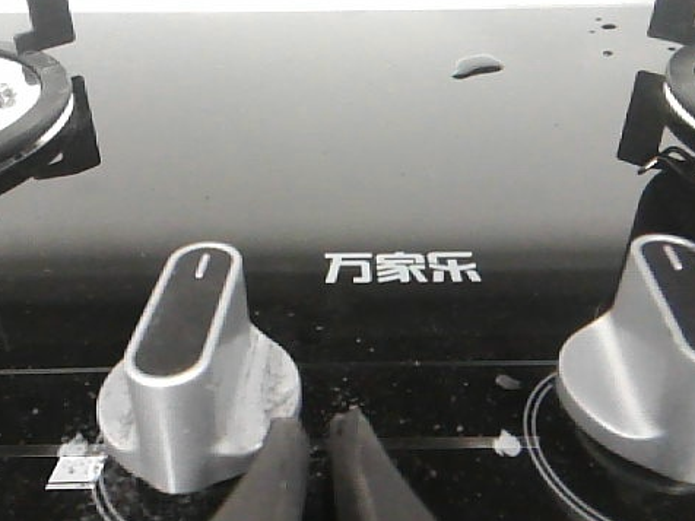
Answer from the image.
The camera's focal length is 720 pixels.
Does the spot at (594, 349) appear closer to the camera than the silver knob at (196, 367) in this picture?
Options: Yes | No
No
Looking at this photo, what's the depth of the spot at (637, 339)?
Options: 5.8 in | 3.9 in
5.8 in
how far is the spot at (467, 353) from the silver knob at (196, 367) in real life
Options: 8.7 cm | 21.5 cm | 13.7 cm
8.7 cm
